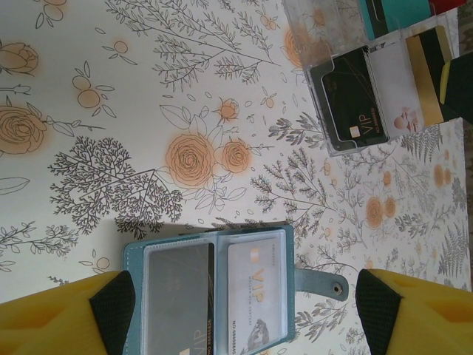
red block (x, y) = No red block visible.
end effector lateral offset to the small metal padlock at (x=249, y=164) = Small metal padlock not found.
pixel of the whitish card = (x=257, y=289)
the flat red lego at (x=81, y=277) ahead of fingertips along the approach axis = Not in the image.
forward gap from the fingertips along the tool axis to the card holder at (x=214, y=235) = 109 mm.
dark card visible = 1.
